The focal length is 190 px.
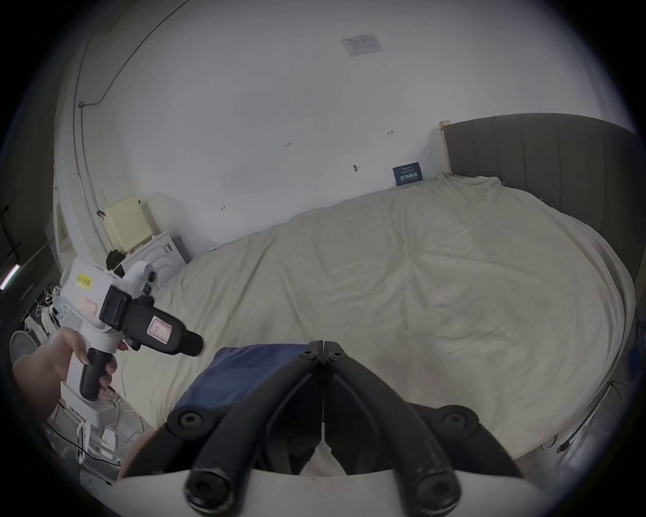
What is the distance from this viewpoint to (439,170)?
99.1 centimetres

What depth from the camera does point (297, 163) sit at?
3.579 ft

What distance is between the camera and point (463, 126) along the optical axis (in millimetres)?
588

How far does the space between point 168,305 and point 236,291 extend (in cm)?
48.4

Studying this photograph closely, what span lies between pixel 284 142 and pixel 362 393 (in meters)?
1.265

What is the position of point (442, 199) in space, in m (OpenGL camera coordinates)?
(0.444, 0.222, -0.601)

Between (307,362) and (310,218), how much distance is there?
3.091ft

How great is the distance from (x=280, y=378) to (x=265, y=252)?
0.747m

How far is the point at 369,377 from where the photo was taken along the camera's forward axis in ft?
0.227

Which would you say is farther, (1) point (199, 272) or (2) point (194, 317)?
(1) point (199, 272)

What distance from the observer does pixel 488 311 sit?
0.221 meters

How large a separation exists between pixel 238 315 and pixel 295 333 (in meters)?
0.195

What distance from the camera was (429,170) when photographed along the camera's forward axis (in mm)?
1008

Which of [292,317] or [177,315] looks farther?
[177,315]

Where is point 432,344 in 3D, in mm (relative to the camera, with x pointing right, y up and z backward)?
(159, -125, -231)

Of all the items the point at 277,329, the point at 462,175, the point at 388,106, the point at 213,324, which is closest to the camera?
the point at 277,329

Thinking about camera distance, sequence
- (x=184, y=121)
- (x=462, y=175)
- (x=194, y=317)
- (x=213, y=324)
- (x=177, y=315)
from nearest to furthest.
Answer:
(x=213, y=324) → (x=194, y=317) → (x=177, y=315) → (x=462, y=175) → (x=184, y=121)

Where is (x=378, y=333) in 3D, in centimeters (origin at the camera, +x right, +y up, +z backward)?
(9.0, -12.2, -29.1)

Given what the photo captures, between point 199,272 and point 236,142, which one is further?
point 236,142

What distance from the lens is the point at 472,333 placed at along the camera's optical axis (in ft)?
0.692

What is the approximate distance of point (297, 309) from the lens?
0.405 m

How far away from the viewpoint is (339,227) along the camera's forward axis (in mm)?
738

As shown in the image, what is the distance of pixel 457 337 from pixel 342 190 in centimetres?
107.9
